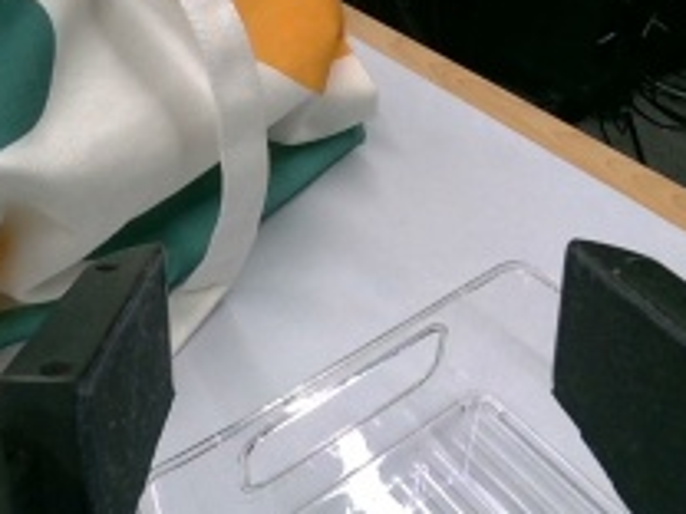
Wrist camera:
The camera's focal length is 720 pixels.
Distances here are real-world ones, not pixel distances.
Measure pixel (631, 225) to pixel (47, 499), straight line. about 15.3 inches
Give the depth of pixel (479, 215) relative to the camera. about 16.0 inches
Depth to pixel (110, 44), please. about 10.2 inches
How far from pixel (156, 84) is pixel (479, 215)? about 8.2 inches
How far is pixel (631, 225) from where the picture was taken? about 16.0 inches
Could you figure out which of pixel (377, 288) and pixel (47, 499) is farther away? pixel (377, 288)
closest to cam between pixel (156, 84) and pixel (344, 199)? pixel (156, 84)
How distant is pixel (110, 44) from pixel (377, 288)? about 6.8 inches
